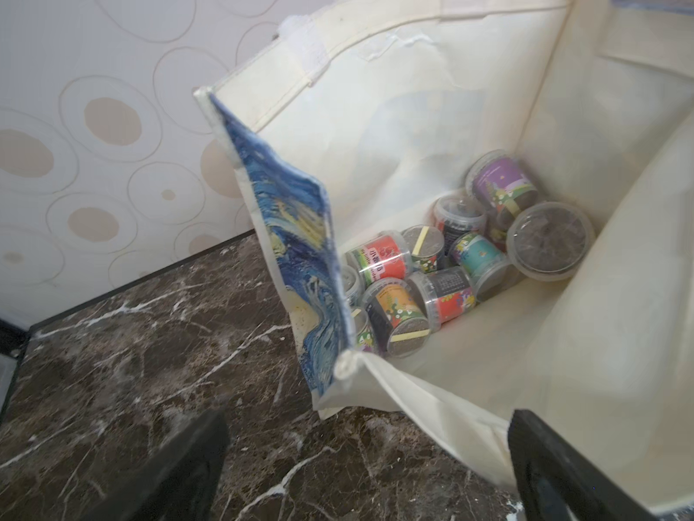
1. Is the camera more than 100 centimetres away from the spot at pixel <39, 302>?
no
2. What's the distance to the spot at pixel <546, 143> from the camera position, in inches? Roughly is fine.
It's 12 inches away.
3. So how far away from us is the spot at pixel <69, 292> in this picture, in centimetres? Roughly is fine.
52 centimetres from the camera.
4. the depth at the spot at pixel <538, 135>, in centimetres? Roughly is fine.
That's 31 centimetres.
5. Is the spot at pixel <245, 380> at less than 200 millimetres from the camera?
no
